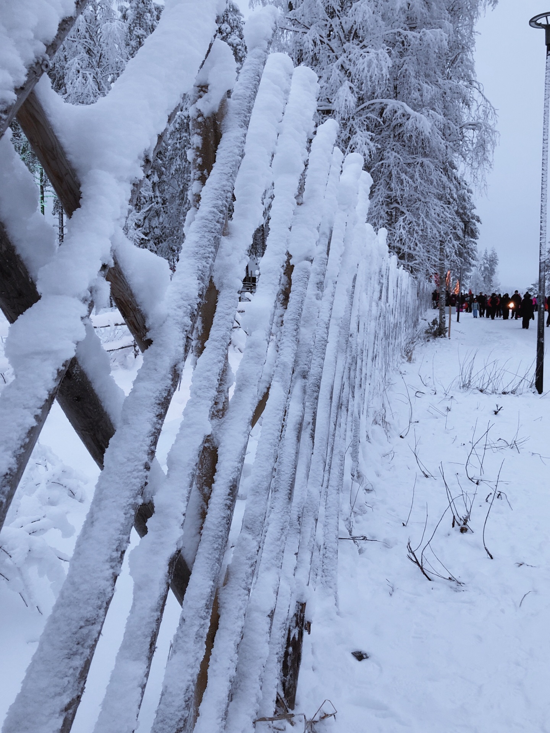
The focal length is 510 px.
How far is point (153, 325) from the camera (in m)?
1.23
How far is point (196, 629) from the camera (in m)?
1.39
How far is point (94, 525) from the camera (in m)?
1.09
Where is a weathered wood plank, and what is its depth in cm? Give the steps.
Pixel: (72, 201)
Edges: (26, 100), (146, 347)
Apparent size = √((146 − 26)² + (347 − 100)²) = 275 px
Physical size ≈ 55.0 cm
Depth = focal length × physical size ÷ apparent size = 510 × 55.0 ÷ 275 = 102.0 cm
